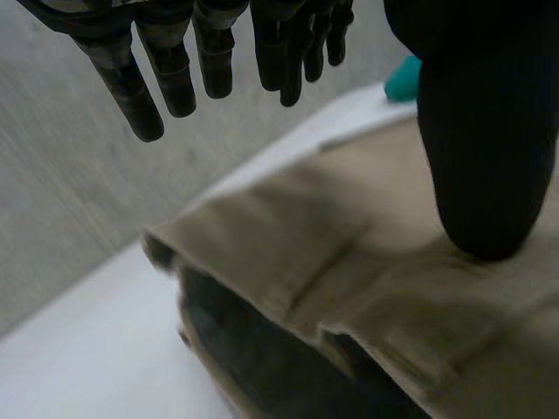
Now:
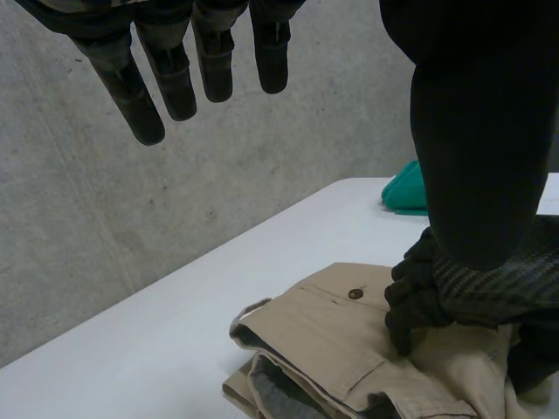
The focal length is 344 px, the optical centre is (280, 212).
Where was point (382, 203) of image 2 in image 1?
[384, 101]
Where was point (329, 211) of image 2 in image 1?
[325, 127]
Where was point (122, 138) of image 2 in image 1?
[59, 77]
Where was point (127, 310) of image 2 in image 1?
[106, 273]
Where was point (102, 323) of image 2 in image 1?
[79, 291]
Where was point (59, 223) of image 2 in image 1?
[5, 187]
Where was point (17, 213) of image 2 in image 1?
out of view
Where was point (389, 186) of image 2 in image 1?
[390, 76]
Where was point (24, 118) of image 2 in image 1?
out of view
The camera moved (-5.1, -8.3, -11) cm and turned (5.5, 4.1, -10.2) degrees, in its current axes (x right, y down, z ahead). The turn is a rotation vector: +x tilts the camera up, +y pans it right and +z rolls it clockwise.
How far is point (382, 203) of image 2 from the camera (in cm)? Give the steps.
Match in image 1: (384, 101)
Lens distortion: small
Without the rotation = (384, 101) rotated by (-5.5, -4.1, 10.2) degrees = (370, 155)
Shift in y = 155 - 203 = -48 px
Pixels from centre = 155 - 212 = -57 px
Depth = (focal length · move down - pixels from centre · move ahead) / shift = (344 · (-8.3) - (-57) · (-11)) / (-48) = (-2855.2 - 627) / (-48) = -3482.2 / (-48) = 72.5 cm
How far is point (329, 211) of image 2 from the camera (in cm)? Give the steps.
Match in image 1: (325, 127)
Lens distortion: small
Without the rotation = (325, 127) rotated by (-5.5, -4.1, 10.2) degrees = (311, 169)
Shift in y = 169 - 211 = -42 px
Pixels from centre = 169 - 212 = -43 px
Depth = (focal length · move down - pixels from centre · move ahead) / shift = (344 · (-8.3) - (-43) · (-11)) / (-42) = (-2855.2 - 473) / (-42) = -3328.2 / (-42) = 79.2 cm
